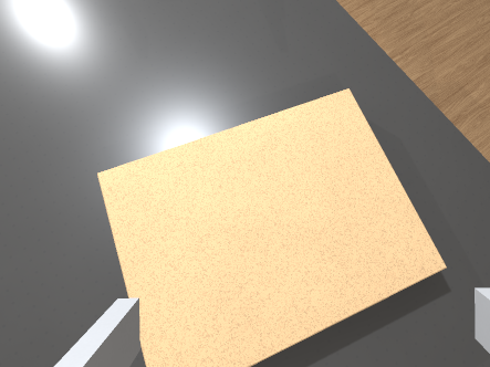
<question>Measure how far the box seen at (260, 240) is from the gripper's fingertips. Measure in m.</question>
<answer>Roughly 0.184 meters.</answer>
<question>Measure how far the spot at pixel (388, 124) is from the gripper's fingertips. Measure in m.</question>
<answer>Roughly 0.298 meters.</answer>
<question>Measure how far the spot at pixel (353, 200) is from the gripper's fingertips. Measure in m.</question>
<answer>Roughly 0.207 meters.</answer>
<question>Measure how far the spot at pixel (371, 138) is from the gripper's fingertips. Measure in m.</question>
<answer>Roughly 0.244 meters.</answer>
